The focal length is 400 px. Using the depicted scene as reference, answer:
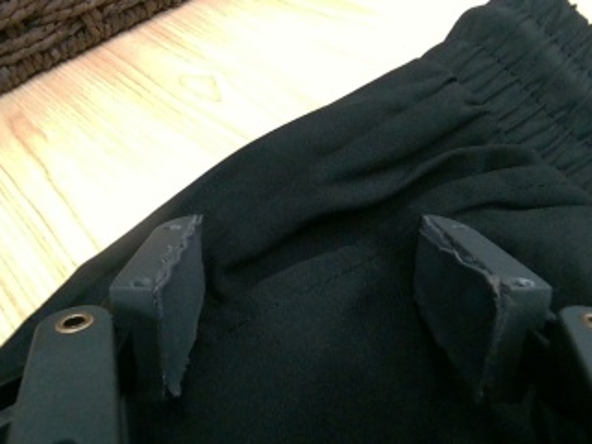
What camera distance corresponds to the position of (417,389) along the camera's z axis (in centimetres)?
8.5

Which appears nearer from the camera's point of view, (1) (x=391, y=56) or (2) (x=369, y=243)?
(2) (x=369, y=243)

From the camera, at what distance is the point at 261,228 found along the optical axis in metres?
0.100

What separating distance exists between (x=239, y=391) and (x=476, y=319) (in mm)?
49

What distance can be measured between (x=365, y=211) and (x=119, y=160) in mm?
83

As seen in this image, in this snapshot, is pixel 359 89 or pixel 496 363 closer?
pixel 496 363

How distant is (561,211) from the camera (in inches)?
4.39

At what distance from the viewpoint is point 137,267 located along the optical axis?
2.84 inches

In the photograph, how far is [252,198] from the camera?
0.352ft

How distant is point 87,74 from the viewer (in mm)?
153

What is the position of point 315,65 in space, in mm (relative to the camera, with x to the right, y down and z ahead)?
(7, -61, 158)

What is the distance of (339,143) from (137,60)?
9.4 centimetres

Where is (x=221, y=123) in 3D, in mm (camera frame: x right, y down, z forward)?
(-27, -35, 142)

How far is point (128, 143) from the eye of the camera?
0.136 metres

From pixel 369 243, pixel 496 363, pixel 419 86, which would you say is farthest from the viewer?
pixel 419 86

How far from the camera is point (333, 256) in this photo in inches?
3.91

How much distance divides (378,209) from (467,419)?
0.053 m
